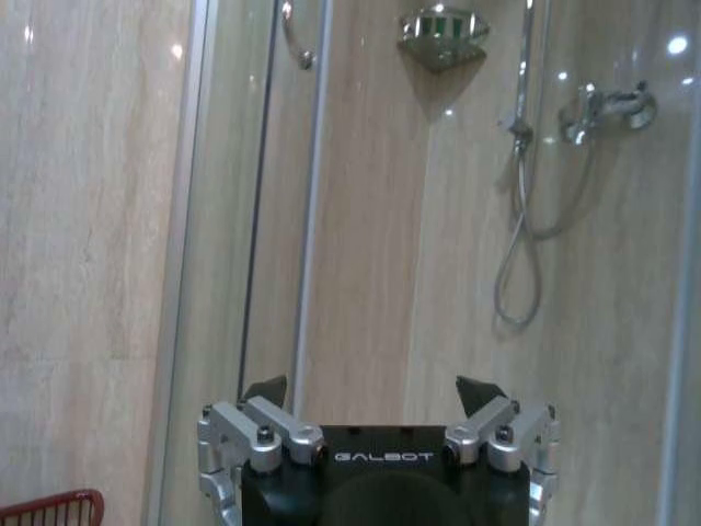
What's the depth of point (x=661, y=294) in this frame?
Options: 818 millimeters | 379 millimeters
818 millimeters
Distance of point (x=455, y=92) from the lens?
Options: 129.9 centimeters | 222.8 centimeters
129.9 centimeters
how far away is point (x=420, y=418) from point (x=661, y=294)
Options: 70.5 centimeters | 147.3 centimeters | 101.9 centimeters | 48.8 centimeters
70.5 centimeters
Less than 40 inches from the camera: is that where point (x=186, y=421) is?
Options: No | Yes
Yes
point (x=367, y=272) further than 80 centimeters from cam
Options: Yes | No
Yes
